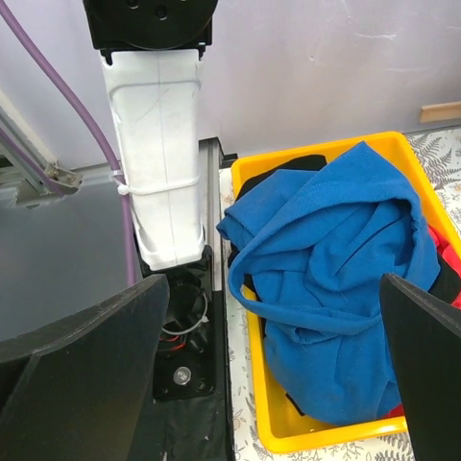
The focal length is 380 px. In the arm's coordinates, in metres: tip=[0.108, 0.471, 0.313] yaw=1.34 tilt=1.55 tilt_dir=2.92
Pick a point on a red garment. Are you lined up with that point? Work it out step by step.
Red garment: at (451, 258)
Where the gripper would land, going straight down: (307, 434)
Offset right in the picture ≈ 0.162 m
Offset up in the picture ≈ 0.151 m
Picture right, in the arm's axes = (cos(yaw), sin(yaw)) = (cos(1.34), sin(1.34)) = (0.229, 0.973)
Picture up, in the arm's axes = (-sin(yaw), cos(yaw)) = (-0.973, 0.229)
Move = offset right × picture right + offset up × picture up = 0.162 × (0.229, 0.973) + 0.151 × (-0.973, 0.229) = (-0.110, 0.192) m
Target = tip + move = (0.108, 0.471) + (-0.110, 0.192) = (-0.002, 0.663) m
Length of the move = √((-0.110)² + 0.192²) = 0.221 m
Lined up (within 0.02 m)? 0.221 ≥ 0.02, so no
